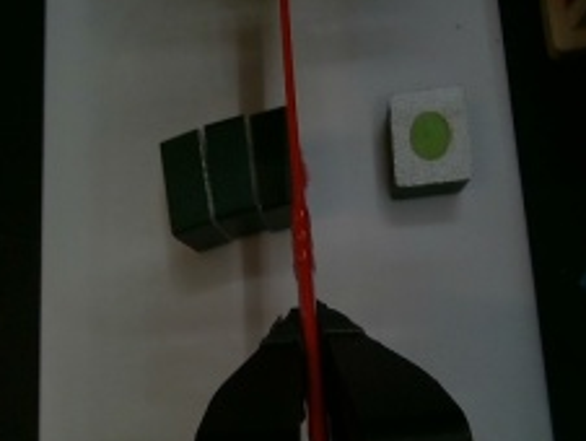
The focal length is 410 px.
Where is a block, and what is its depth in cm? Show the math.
Location: (429, 133)
Opposite edges: (393, 144), (468, 141)
Size in the image = √((468 − 393)² + (144 − 141)²) = 75 px
Actual size ≈ 3.8 cm
Distance = focal length × actual size / size in the image = 410 × 3.8 / 75 = 20.8 cm
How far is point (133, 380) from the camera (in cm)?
22.9
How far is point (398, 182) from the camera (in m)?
0.21
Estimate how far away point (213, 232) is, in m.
0.21
